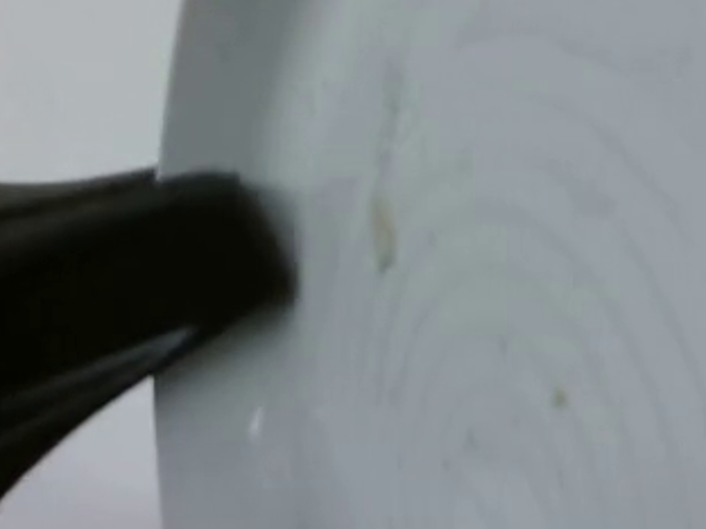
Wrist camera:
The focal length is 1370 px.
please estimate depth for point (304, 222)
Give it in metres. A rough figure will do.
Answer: 0.22 m
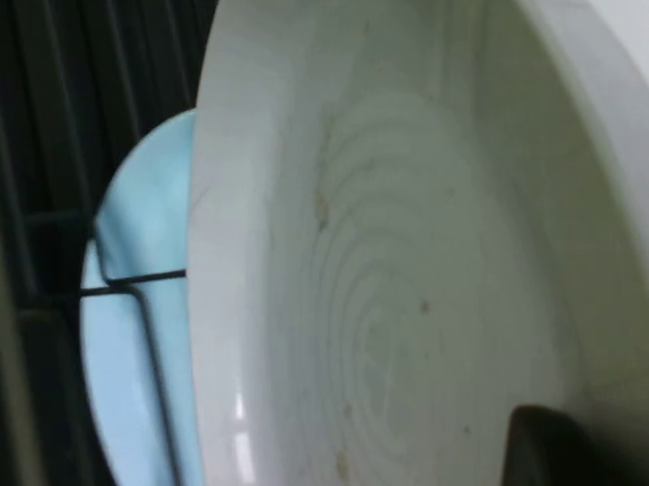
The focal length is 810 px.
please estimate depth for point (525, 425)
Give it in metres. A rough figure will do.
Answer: 0.11 m
